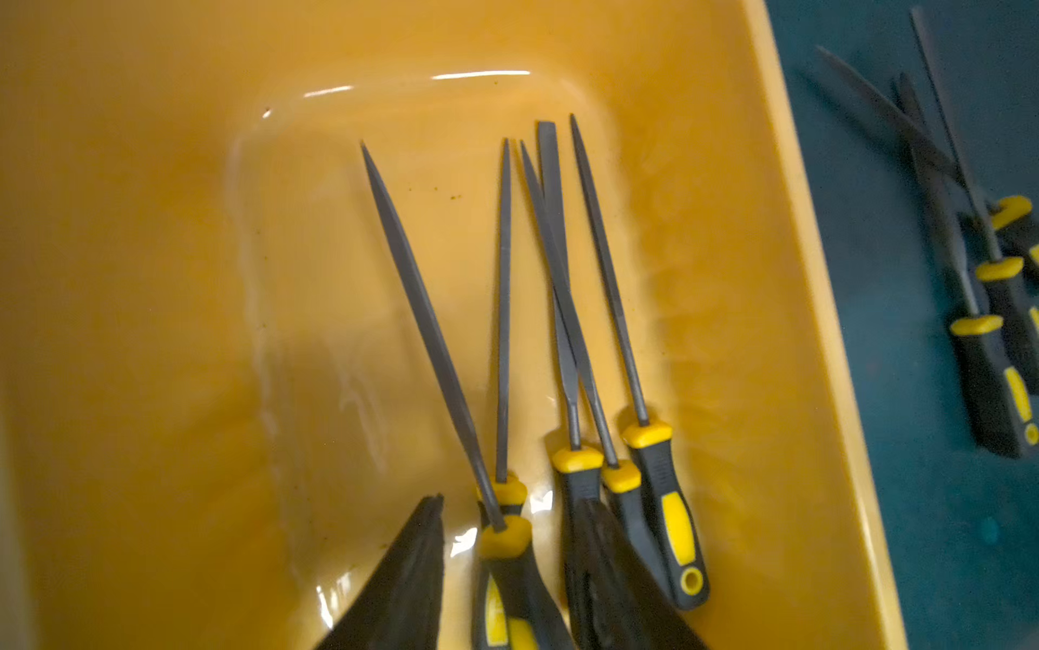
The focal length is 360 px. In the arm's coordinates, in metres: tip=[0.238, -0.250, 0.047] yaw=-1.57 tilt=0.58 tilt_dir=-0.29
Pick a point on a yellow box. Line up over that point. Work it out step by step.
Yellow box: at (229, 439)
Spot straight below the gripper: (499, 481)
Offset right in the image ≈ -0.079 m
Offset up in the image ≈ 0.019 m
Image right, in the arm's axes = (cos(yaw), sin(yaw)) = (cos(-1.57), sin(-1.57)) = (0.001, -1.000)
Image up, in the arm's axes = (-sin(yaw), cos(yaw)) = (1.000, 0.001)
Move = offset right · image right + offset up · image up = -0.079 · (0.001, -1.000) + 0.019 · (1.000, 0.001) = (0.019, 0.079) m
Goal = tip + move = (0.238, -0.250) + (0.019, 0.079) = (0.257, -0.171) m
Distance to move = √(0.019² + 0.079²) = 0.081 m
Lined up already (within 0.02 m)? 0.081 ≥ 0.02, so no
